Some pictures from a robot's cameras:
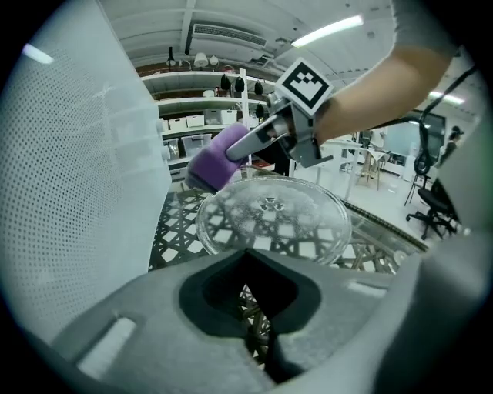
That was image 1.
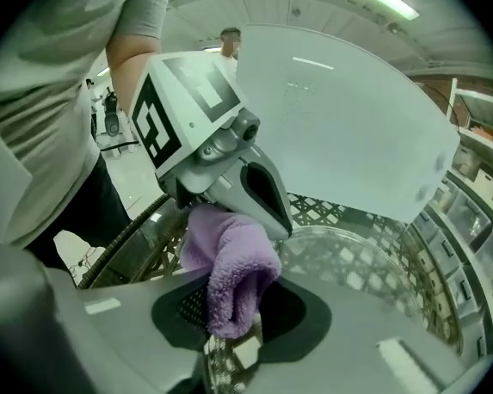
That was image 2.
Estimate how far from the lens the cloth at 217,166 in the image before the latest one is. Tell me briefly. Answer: Maybe 183mm.
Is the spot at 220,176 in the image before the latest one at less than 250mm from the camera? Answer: Yes.
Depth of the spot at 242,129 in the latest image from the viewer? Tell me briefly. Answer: Depth: 103mm.
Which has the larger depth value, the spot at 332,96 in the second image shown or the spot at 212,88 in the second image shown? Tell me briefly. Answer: the spot at 332,96 in the second image shown
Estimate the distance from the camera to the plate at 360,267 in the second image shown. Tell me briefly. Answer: Approximately 142mm.
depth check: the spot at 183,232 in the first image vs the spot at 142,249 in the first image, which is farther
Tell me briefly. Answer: Looks like the spot at 183,232 in the first image.
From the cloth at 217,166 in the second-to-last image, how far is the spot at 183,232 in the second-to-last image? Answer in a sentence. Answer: It's about 121mm.
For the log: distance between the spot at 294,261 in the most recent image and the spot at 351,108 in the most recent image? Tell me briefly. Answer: 215mm or so.
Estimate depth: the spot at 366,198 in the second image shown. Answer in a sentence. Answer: That's 188mm.
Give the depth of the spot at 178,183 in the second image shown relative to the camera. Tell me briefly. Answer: Approximately 91mm.
